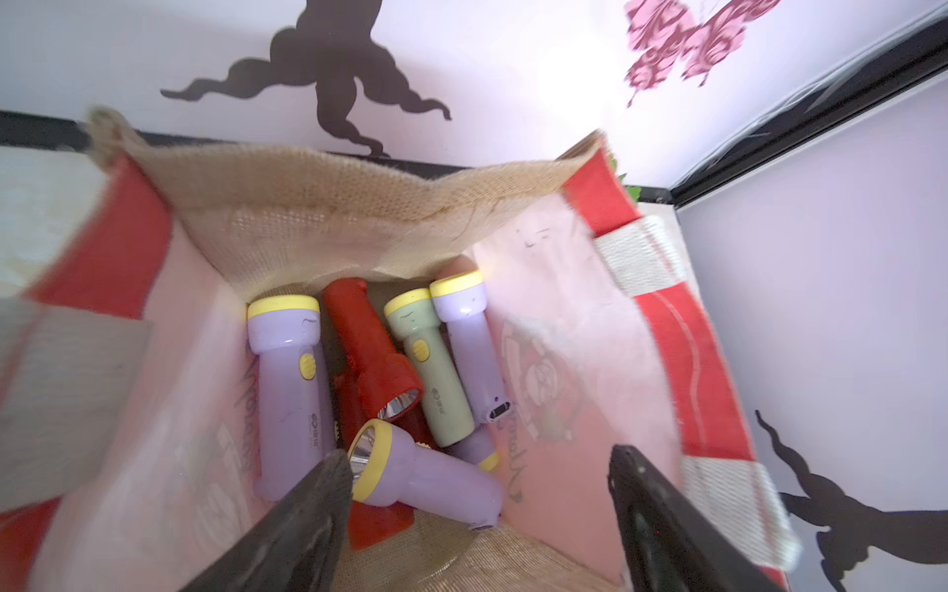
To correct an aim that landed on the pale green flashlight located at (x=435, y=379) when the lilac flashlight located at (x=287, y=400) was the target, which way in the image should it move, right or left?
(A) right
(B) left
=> B
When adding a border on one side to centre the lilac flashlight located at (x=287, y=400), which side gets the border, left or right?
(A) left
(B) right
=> A
